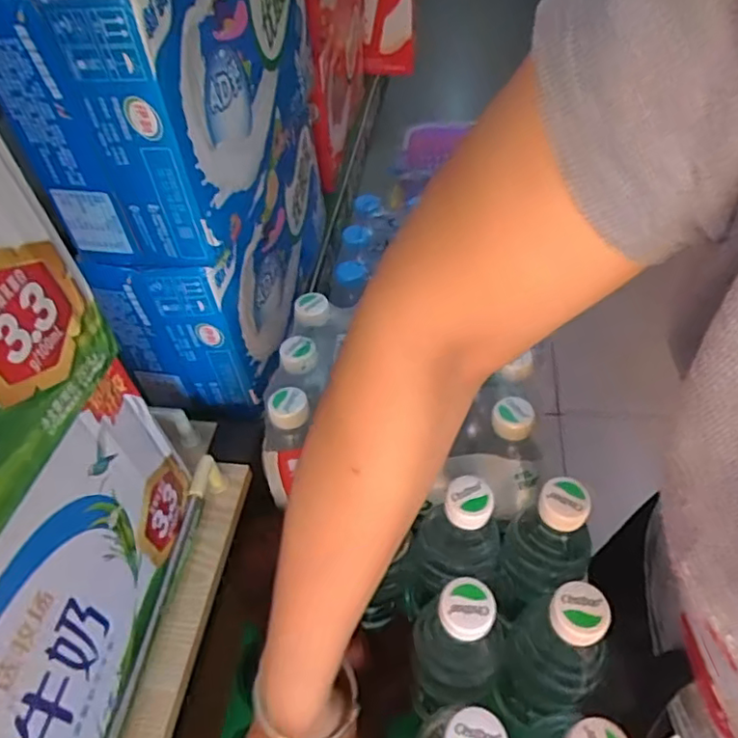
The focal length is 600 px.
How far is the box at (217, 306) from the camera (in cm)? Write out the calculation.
Edges: (115, 339), (325, 205)
Actual span ≈ 26.3 cm
Apparent span = √((325 - 115)² + (339 - 205)²) = 249 px
Depth = focal length · actual span / apparent span = 600 · 26.3 / 249 = 63.4 cm
